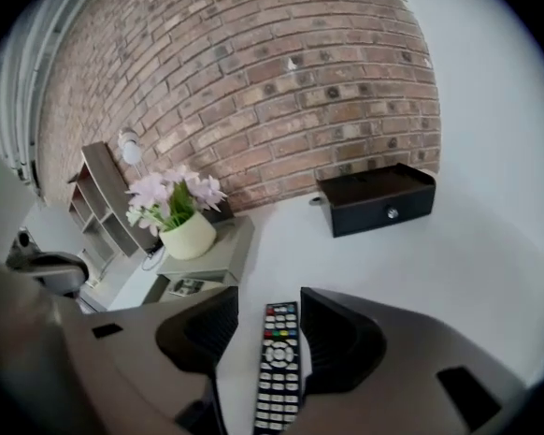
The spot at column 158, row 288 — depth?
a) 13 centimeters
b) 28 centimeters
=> b) 28 centimeters
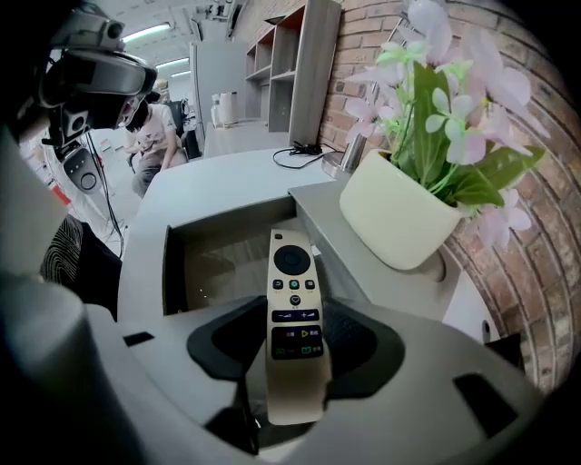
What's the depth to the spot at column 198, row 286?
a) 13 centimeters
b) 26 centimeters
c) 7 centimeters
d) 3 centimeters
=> a) 13 centimeters
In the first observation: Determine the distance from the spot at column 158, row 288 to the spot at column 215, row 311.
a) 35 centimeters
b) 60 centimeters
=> a) 35 centimeters
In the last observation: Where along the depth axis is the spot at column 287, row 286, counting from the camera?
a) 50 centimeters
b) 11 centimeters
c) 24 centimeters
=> b) 11 centimeters
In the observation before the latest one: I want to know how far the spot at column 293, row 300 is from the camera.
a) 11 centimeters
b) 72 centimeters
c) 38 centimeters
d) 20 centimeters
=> d) 20 centimeters
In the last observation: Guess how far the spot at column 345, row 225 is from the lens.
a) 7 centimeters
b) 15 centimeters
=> b) 15 centimeters
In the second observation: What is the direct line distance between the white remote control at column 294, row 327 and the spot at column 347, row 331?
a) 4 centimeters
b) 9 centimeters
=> a) 4 centimeters
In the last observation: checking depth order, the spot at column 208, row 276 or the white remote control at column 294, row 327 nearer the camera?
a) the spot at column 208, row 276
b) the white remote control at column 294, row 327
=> b) the white remote control at column 294, row 327
